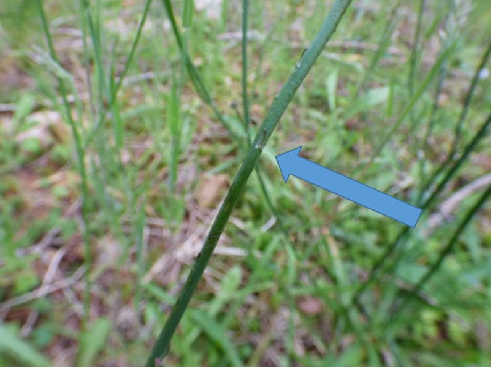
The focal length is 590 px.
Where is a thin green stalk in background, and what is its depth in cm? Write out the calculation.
Location: (412, 101)
Endpoints: (367, 165), (454, 43)
Span in the image = √((454 − 367)² + (165 − 43)²) = 150 px
True span ≈ 10.0 cm
Depth = focal length × true span / span in the image = 590 × 10.0 / 150 = 39.3 cm
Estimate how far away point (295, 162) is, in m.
0.256
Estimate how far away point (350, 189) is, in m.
0.246
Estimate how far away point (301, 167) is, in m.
0.253
